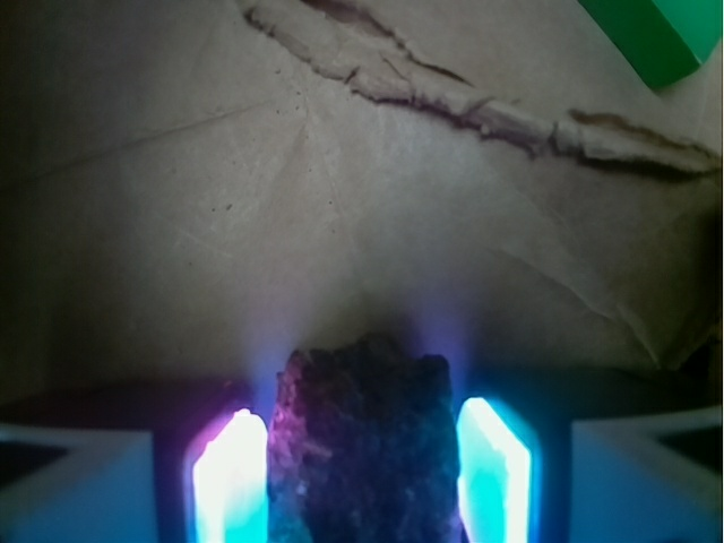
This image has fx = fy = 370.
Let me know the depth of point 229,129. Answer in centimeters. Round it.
Estimated at 8 centimeters.

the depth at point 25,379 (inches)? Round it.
Maybe 3 inches.

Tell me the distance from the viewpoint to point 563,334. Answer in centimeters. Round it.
Around 8 centimeters.

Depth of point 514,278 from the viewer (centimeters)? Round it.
Somewhere near 8 centimeters.

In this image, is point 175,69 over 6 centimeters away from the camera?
Yes.

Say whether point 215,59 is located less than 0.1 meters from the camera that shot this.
Yes.

